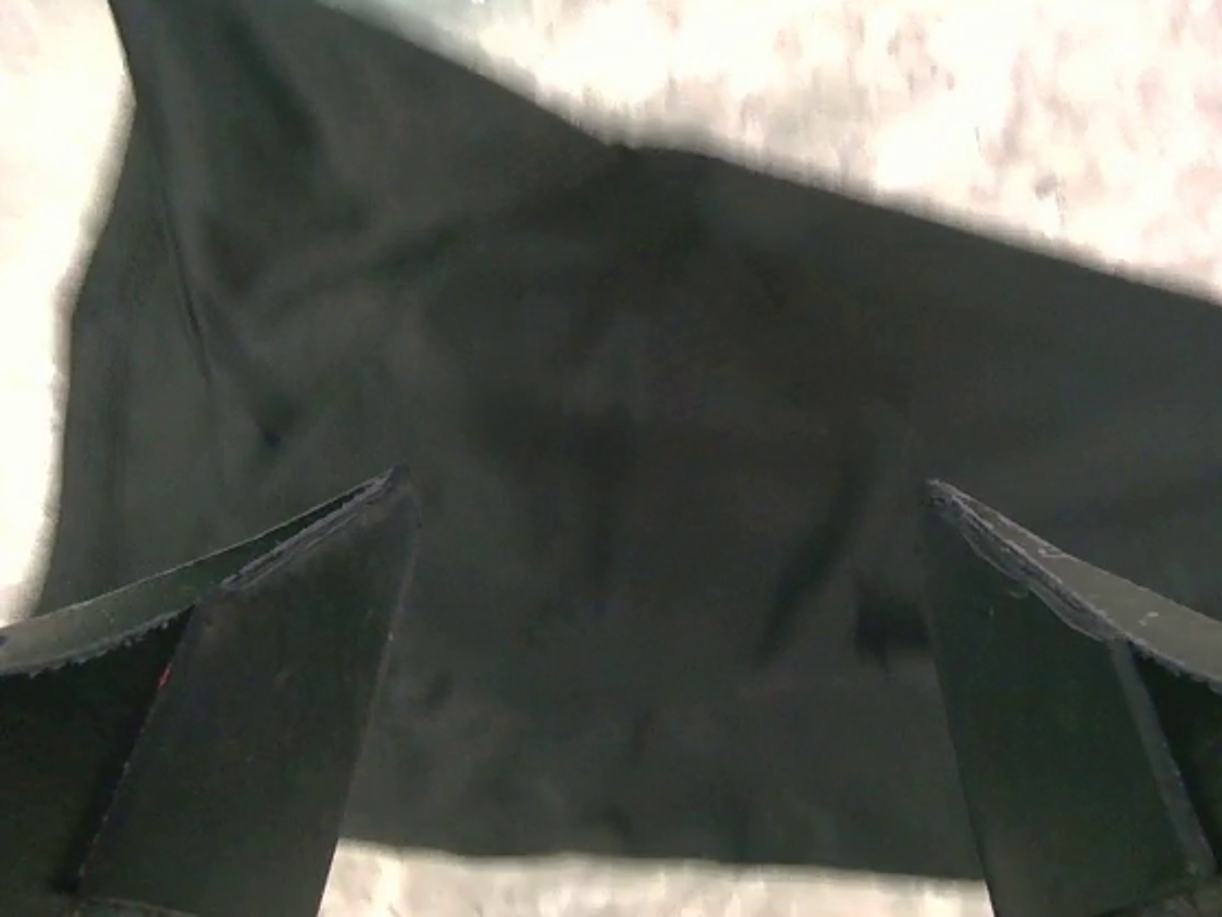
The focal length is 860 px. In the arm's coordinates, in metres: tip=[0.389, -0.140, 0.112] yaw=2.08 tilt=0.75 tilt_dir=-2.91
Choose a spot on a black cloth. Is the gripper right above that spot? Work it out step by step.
Black cloth: pixel (670, 380)
Where the gripper would land: (594, 400)
Offset right in the image: about 0.021 m
Offset up in the image: about 0.005 m
Image right, in the arm's axes = (cos(yaw), sin(yaw)) = (cos(2.08), sin(2.08)) = (-0.487, 0.873)
Image up, in the arm's axes = (-sin(yaw), cos(yaw)) = (-0.873, -0.487)
Move = offset right * image right + offset up * image up = 0.021 * (-0.487, 0.873) + 0.005 * (-0.873, -0.487) = (-0.015, 0.016) m
Goal = tip + move = (0.389, -0.140) + (-0.015, 0.016) = (0.374, -0.124) m
Length of the move = sqrt((-0.015)^2 + 0.016^2) = 0.022 m
Lined up (within 0.02 m)? 0.022 >= 0.02, so no
